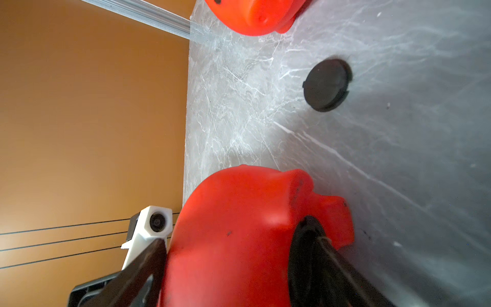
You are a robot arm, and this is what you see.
how to center the jaws on the red piggy bank at x=253, y=17? left or right, up or down, how much
8 mm right, then 111 mm up
Tell me how much farther the gripper must advance to line up with the red piggy bank at x=253, y=17.
roughly 84 mm
